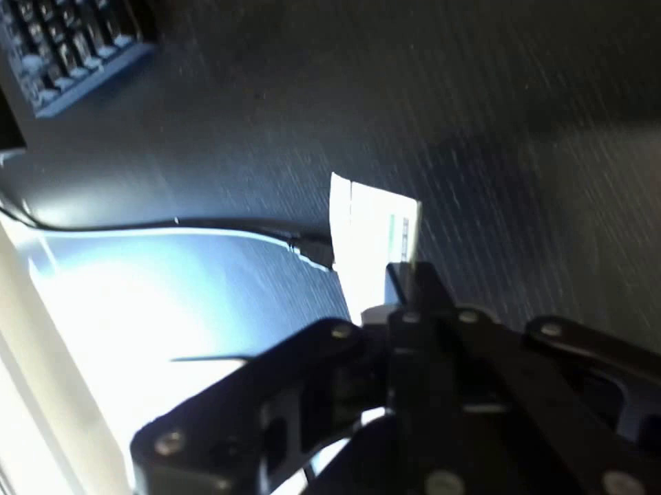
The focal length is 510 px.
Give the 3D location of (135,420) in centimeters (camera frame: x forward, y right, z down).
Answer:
(63.3, -24.6, 21.9)

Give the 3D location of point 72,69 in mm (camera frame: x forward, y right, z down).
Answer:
(433, -222, -154)

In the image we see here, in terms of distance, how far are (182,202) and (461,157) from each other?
26.3 cm

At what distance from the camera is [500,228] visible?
0.324 meters

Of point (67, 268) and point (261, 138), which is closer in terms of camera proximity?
point (261, 138)

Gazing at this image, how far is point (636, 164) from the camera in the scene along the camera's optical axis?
27.8cm

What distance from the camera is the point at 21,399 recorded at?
68.0 centimetres

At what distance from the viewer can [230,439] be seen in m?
0.087

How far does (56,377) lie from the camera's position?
2.183ft

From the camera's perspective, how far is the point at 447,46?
1.005 feet

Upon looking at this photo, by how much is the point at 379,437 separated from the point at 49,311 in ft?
2.230

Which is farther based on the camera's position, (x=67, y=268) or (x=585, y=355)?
(x=67, y=268)

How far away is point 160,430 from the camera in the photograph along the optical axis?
0.289ft

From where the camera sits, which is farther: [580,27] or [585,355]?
[580,27]

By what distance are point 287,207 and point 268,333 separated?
0.127m

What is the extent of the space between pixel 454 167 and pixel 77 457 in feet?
2.160

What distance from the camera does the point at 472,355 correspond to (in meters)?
0.113
